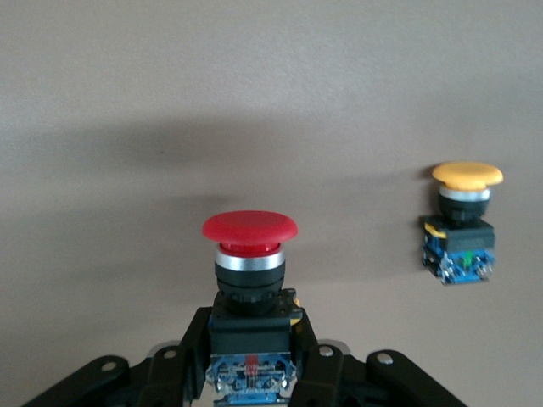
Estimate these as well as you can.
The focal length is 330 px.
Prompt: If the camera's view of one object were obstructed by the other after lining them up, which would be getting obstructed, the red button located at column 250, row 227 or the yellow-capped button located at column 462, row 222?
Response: the yellow-capped button

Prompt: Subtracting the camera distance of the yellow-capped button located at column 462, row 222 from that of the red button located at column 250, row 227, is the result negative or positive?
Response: negative

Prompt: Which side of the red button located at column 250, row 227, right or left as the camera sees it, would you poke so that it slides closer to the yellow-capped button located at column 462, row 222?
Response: left

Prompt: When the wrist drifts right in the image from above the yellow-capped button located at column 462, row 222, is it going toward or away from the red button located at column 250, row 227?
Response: away from

